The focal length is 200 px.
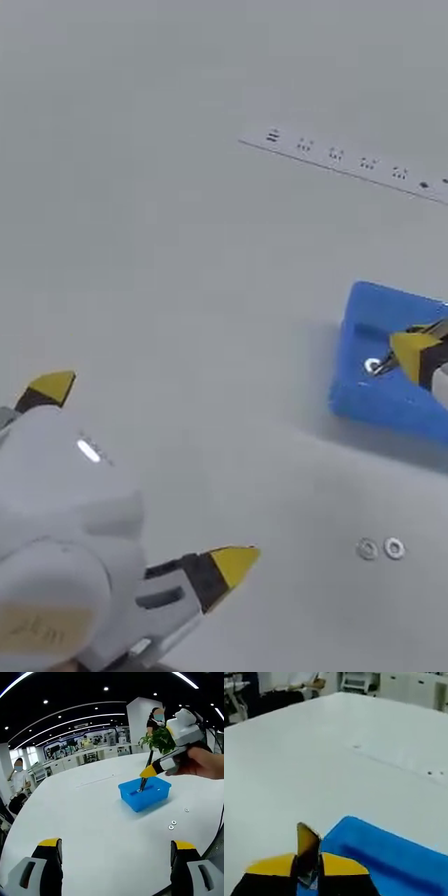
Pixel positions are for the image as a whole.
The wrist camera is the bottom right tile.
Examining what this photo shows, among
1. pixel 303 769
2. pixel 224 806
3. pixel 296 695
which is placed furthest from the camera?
pixel 296 695

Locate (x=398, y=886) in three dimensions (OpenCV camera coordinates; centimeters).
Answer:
(8.0, 12.6, 21.6)

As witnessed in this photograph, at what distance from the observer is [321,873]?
86mm

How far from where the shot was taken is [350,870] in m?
0.088

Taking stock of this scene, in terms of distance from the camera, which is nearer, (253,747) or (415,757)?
(415,757)

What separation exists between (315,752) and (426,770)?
266mm

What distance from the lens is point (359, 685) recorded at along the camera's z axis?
2529 millimetres

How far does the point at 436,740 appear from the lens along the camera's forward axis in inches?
21.49

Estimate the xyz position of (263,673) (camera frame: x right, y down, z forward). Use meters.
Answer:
(-1.533, -2.393, 3.693)

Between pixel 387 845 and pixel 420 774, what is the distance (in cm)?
24.1

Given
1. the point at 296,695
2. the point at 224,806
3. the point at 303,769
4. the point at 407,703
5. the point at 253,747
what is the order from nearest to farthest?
the point at 224,806 → the point at 303,769 → the point at 253,747 → the point at 296,695 → the point at 407,703

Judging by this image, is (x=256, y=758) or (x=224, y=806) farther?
(x=256, y=758)

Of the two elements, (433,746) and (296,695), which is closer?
(433,746)

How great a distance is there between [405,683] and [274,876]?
258.3cm

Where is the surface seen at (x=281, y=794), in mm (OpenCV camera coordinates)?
(-98, 20, 359)

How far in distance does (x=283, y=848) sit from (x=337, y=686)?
2.907 m

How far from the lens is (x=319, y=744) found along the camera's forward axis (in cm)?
52.1

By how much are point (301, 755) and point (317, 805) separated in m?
0.179

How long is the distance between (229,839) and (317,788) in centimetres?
18.2

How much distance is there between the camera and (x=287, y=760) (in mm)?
457

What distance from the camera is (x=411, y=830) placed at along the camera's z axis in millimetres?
292

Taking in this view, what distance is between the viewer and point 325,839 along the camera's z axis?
223 mm

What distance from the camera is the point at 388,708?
2.629 ft
